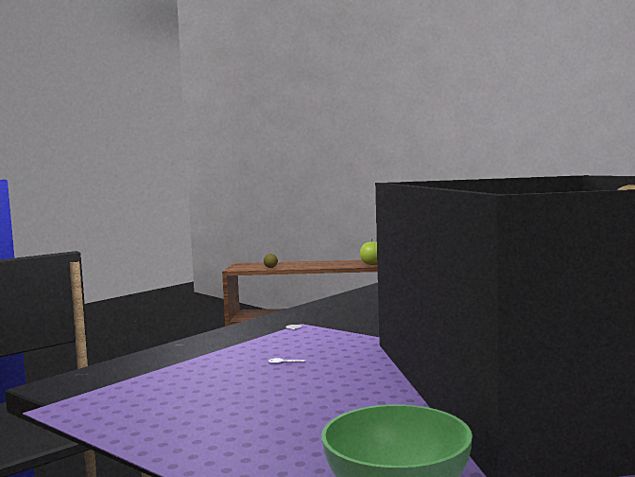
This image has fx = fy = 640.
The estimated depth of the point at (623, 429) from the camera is 48cm.
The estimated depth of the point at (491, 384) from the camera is 47cm.
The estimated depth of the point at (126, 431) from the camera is 62cm.
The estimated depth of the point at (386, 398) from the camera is 67cm.
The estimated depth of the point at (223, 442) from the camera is 58cm.
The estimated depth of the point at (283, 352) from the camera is 85cm.
